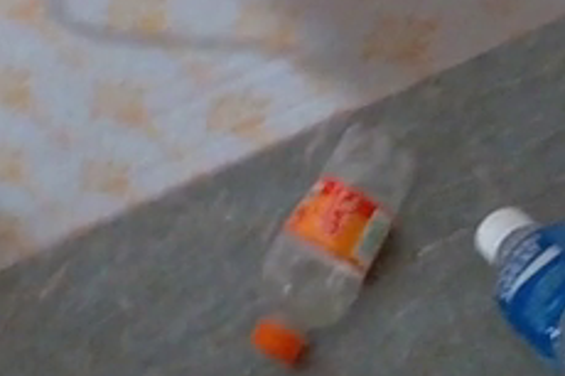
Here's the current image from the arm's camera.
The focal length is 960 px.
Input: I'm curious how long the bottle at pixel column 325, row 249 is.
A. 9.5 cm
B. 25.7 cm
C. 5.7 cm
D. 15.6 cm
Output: D
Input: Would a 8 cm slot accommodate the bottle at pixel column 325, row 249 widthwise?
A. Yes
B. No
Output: A
